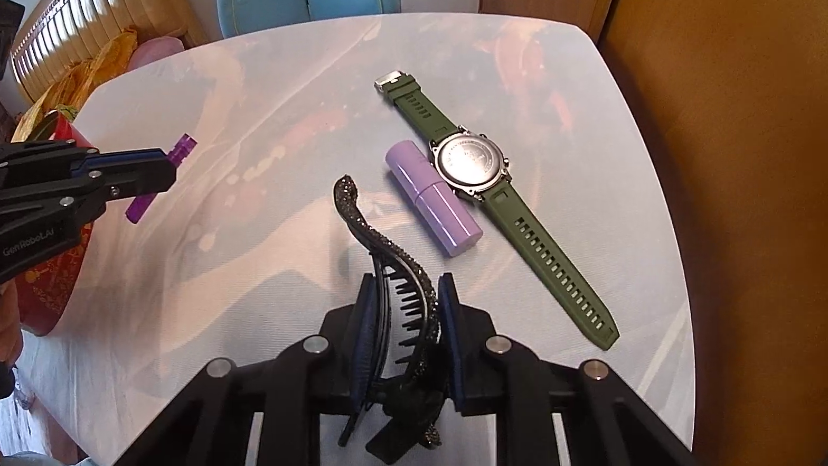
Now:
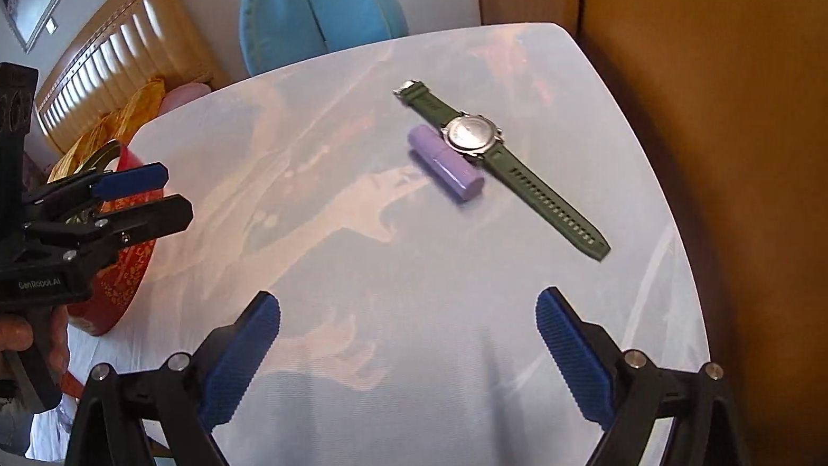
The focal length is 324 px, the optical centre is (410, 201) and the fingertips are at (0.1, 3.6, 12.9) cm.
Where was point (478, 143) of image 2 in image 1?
[479, 177]
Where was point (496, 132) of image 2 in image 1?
[502, 164]
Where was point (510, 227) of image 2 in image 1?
[506, 297]
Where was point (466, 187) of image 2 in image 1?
[458, 243]
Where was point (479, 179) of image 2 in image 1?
[476, 234]
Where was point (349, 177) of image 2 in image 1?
[304, 197]
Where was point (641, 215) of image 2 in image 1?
[656, 295]
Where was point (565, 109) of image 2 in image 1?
[586, 139]
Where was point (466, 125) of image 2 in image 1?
[464, 148]
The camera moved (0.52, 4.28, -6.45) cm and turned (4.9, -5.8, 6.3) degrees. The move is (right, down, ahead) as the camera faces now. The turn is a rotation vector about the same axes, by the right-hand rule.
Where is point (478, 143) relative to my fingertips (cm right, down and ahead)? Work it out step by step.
In image 1: (479, 177)
Lens distortion: small
Without the rotation = (479, 177) rotated by (-4.9, 5.8, -6.3) degrees = (512, 195)
Parallax in y = 195 - 143 = 52 px
Pixels from centre = 195 - 201 = -6 px
Depth = (focal length * move down - pixels from centre * move ahead) / parallax = (324 * 4.28 - (-6) * (-6.45)) / 52 = (1386.72 - 38.7) / 52 = 1348.02 / 52 = 25.9 cm
Right of the camera: about 5.6 cm
Down from the camera: about -4.8 cm
Offset = (right, down, depth) - fingertips = (5.6, -4.8, 25.9) - (0.1, 3.6, 12.9) = (5.5, -8.4, 13.0) cm
Would the fingertips close on that exact spot? no
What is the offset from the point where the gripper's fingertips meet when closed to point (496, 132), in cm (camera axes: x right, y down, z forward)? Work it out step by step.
In image 1: (502, 164)
Lens distortion: small
Without the rotation = (502, 164) rotated by (-4.9, 5.8, -6.3) degrees = (534, 179)
Parallax in y = 179 - 132 = 47 px
Pixels from centre = 179 - 201 = -22 px
Depth = (focal length * move down - pixels from centre * move ahead) / parallax = (324 * 4.28 - (-22) * (-6.45)) / 47 = (1386.72 - 141.9) / 47 = 1244.82 / 47 = 26.5 cm
Right of the camera: about 7.3 cm
Down from the camera: about -5.9 cm
Offset = (right, down, depth) - fingertips = (7.3, -5.9, 26.5) - (0.1, 3.6, 12.9) = (7.2, -9.5, 13.6) cm
Would the fingertips close on that exact spot? no
